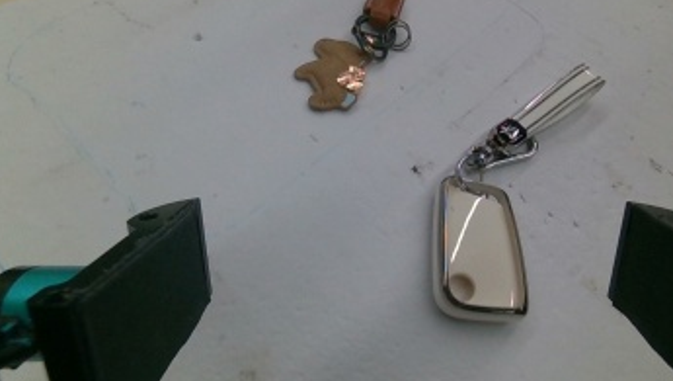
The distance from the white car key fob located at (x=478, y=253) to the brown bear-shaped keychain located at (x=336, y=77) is 5.1 in.
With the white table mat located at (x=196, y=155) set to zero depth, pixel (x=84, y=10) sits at 1.9 in.
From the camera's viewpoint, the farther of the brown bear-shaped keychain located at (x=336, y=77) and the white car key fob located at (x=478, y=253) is the brown bear-shaped keychain.
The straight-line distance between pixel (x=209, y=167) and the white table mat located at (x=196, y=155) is 0.4 in.
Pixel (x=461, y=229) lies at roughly 7.6 in from the camera.
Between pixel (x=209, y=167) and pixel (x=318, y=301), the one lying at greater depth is pixel (x=209, y=167).
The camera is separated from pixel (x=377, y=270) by 7.7 in.
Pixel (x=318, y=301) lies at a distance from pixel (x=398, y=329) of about 1.5 in.
